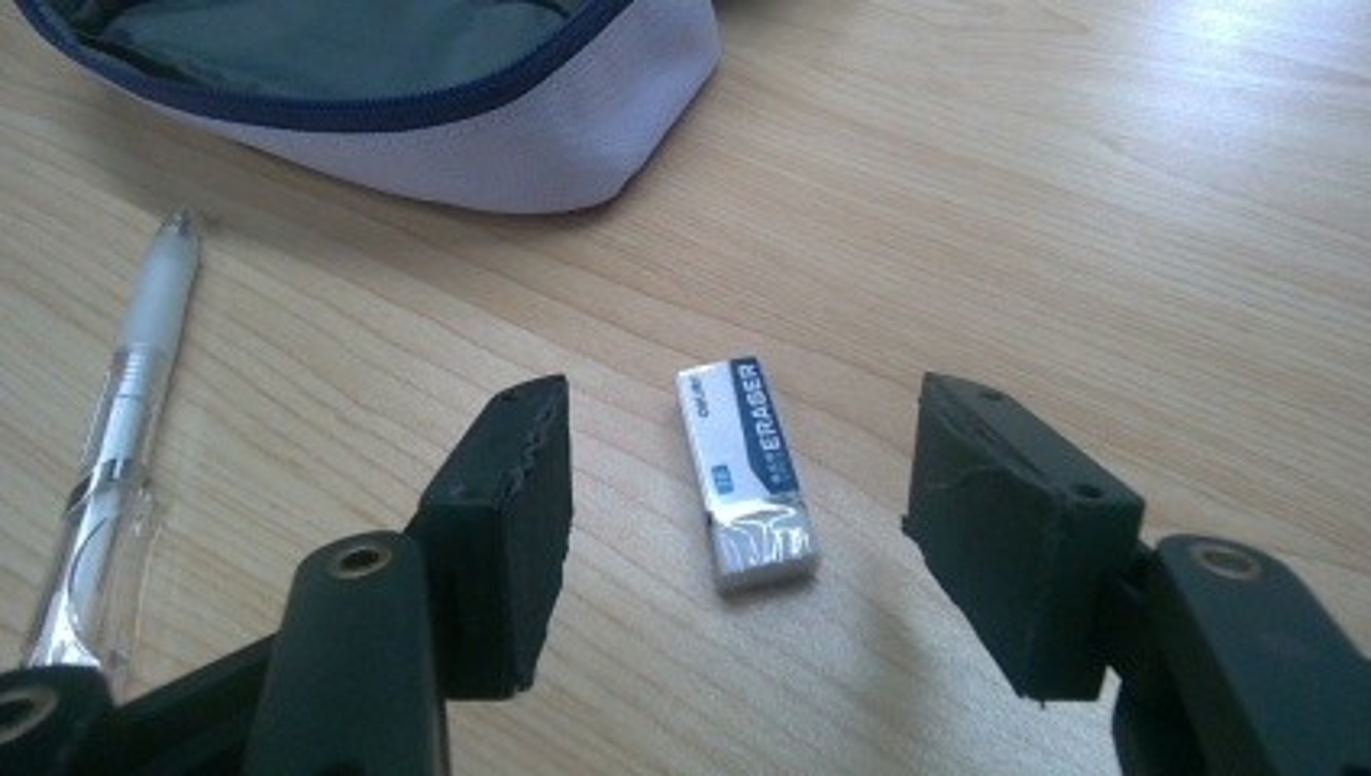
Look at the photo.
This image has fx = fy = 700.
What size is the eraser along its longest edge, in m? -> Roughly 0.043 m at its longest.
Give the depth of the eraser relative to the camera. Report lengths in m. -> 0.127 m from the camera.
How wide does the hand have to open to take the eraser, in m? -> roughly 0.017 m
